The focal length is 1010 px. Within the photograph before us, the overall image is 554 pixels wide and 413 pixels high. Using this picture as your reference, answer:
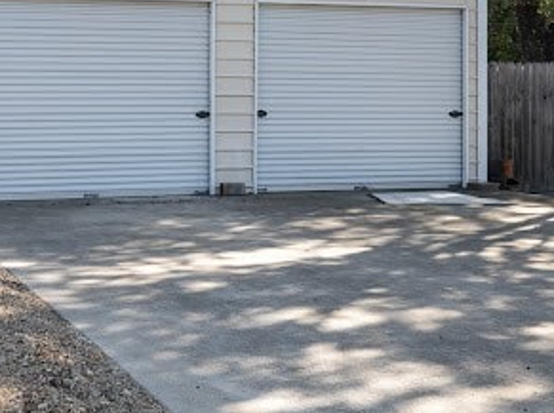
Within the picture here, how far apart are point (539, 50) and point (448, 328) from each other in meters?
14.4

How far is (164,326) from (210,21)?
6304 millimetres

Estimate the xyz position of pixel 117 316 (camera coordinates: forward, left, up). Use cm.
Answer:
(536, 85, -59)

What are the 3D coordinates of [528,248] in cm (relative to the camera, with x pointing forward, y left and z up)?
(805, -192, -31)

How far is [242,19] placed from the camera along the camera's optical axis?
11.0m

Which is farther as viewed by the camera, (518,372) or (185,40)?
(185,40)

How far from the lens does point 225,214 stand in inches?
379

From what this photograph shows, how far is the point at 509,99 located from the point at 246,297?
7850 millimetres

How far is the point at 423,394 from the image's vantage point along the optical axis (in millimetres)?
4121

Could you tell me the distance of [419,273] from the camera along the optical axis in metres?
6.85

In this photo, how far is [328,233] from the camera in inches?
337

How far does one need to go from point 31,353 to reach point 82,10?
6.69m

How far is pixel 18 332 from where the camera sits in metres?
4.81

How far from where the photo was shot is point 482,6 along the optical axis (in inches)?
477

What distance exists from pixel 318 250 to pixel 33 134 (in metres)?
4.08

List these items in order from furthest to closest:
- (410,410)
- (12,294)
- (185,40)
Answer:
1. (185,40)
2. (12,294)
3. (410,410)

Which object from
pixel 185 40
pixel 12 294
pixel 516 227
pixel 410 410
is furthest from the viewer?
pixel 185 40

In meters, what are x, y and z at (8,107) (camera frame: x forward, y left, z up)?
(10.24, 2.79, 1.03)

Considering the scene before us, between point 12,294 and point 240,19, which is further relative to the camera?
point 240,19

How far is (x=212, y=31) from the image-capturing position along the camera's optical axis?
10.9 meters

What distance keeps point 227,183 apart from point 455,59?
10.5 ft

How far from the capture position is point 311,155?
455 inches

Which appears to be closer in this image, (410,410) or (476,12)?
(410,410)
